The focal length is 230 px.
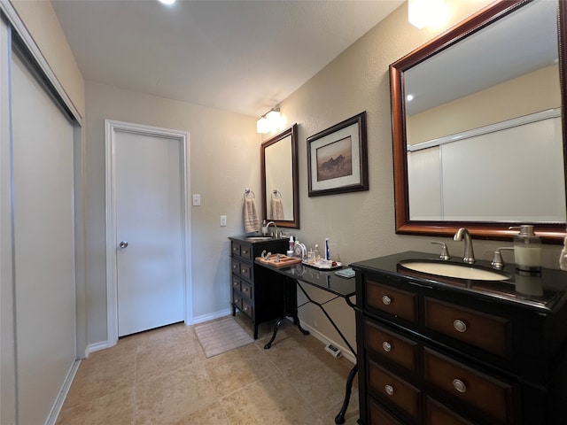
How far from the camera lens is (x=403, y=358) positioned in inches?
38.2

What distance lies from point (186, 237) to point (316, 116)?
185 cm

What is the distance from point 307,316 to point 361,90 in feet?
6.81

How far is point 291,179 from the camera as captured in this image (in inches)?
96.0

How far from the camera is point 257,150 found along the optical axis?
9.72 feet

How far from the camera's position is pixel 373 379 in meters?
1.11

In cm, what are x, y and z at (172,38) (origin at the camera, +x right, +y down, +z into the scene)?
(-79, -124, 164)

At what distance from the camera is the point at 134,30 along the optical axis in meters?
1.56

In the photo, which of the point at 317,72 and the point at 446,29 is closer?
the point at 446,29

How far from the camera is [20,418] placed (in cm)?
103

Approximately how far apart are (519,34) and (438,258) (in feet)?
3.54

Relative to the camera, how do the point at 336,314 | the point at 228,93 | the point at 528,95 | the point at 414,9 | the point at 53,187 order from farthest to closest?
the point at 228,93, the point at 336,314, the point at 53,187, the point at 414,9, the point at 528,95

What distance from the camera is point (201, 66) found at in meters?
1.96

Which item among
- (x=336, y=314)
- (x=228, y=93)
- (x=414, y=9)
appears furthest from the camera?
(x=228, y=93)

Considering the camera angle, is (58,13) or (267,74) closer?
(58,13)

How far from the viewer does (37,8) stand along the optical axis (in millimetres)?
1178

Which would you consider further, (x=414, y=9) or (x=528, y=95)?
(x=414, y=9)

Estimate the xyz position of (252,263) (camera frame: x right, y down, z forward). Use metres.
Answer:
(-0.29, 0.49, 2.19)

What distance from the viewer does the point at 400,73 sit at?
1440 mm

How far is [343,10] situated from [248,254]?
2.01 meters

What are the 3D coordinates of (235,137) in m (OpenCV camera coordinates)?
(-0.59, -0.92, 2.82)

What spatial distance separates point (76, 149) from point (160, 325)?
1.89 meters

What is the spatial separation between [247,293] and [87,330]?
1.43m
